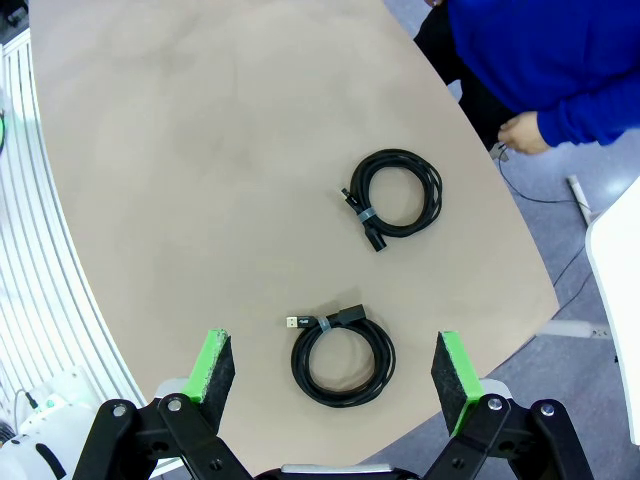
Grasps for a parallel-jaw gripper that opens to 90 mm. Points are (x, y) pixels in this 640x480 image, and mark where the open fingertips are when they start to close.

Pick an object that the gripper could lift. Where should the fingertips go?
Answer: [[403, 209], [421, 246]]

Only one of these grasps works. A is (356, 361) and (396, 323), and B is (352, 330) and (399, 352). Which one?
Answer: A

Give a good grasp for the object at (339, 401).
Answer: [[355, 342], [377, 316]]

